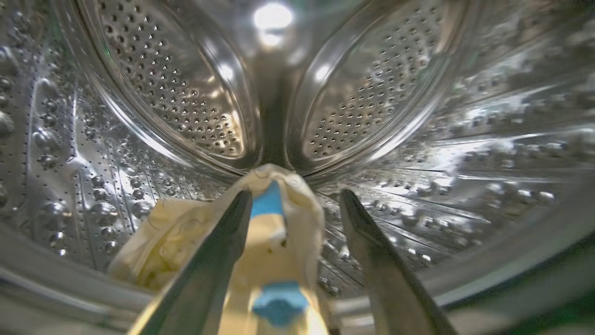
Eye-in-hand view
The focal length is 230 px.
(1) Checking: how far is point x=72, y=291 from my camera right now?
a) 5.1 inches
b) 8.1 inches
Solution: a
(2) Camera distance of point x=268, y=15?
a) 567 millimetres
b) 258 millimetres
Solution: b
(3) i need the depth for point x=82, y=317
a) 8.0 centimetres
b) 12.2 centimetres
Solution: b
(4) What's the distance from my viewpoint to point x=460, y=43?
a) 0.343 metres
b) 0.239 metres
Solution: b
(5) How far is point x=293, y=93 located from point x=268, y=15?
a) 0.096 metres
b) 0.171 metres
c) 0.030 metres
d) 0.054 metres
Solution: a
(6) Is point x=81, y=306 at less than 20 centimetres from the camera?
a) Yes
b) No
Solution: a
